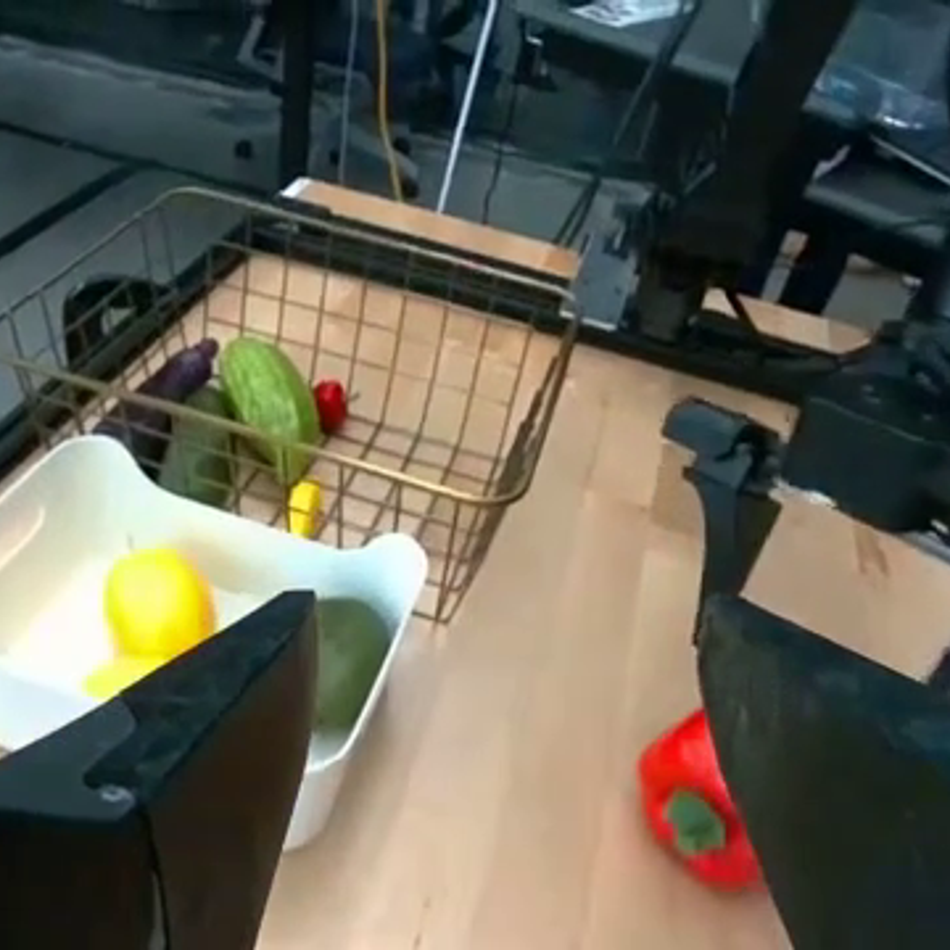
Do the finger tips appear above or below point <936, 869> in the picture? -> Above.
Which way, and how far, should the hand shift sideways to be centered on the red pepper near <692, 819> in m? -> Right 0.108 metres.
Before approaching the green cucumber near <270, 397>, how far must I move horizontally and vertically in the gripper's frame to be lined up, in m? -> Left 0.104 metres, down 0.078 metres.
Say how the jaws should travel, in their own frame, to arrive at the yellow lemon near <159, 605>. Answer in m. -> Left 0.131 metres, down 0.135 metres, forward 0.258 metres.
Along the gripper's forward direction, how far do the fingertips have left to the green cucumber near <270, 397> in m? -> Approx. 0.430 metres.
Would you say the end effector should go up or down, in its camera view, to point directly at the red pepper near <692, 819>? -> Down.
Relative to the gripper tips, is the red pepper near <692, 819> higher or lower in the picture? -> Lower.
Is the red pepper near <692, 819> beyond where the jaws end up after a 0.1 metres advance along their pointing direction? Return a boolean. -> True
